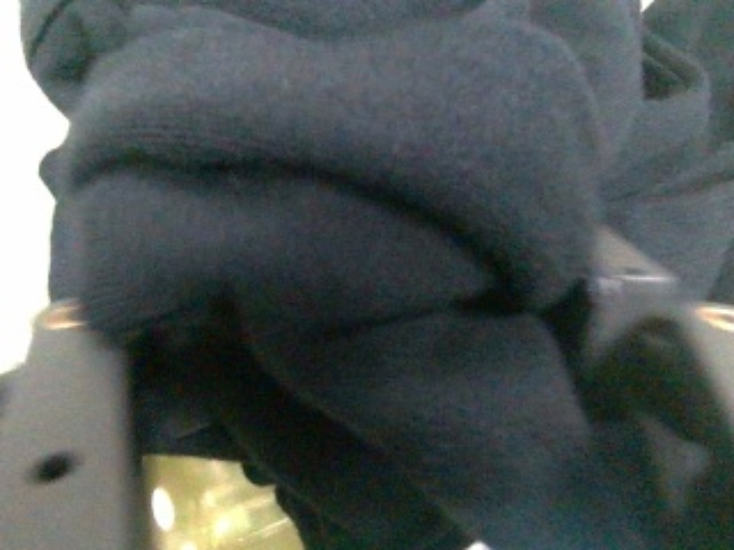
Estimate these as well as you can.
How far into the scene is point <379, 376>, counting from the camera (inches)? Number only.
2.8
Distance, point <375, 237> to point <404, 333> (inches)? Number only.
0.6
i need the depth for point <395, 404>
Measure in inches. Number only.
2.8
